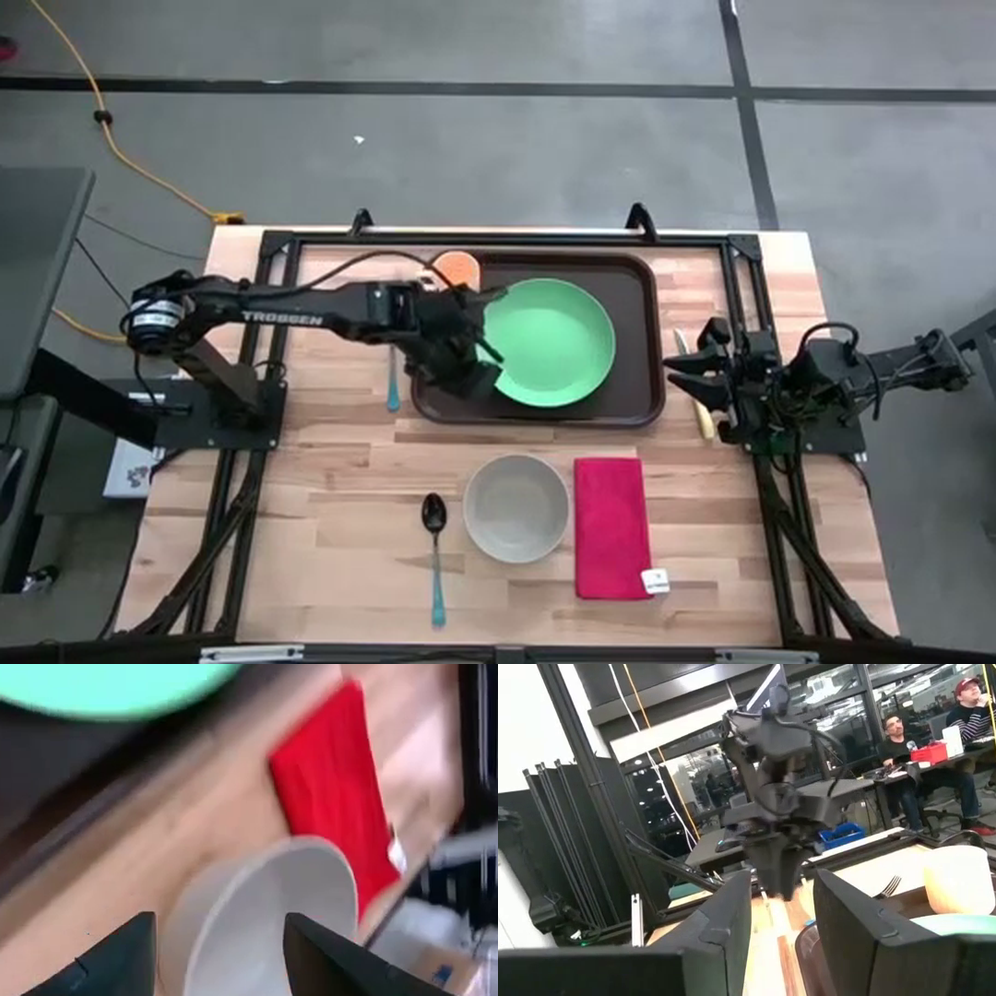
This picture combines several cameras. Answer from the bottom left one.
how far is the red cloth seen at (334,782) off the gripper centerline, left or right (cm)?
right: 11.6

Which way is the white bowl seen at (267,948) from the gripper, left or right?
right

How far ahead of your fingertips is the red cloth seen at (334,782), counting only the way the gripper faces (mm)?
256

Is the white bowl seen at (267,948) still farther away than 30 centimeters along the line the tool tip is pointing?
No

